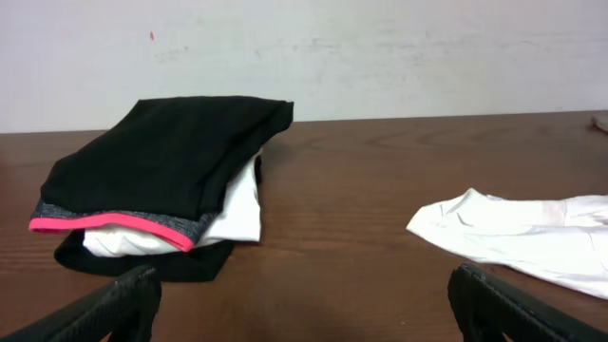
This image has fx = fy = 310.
### Fingertips: closer than 30 inches to the white cloth @ (541,237)? Answer yes or no.
Yes

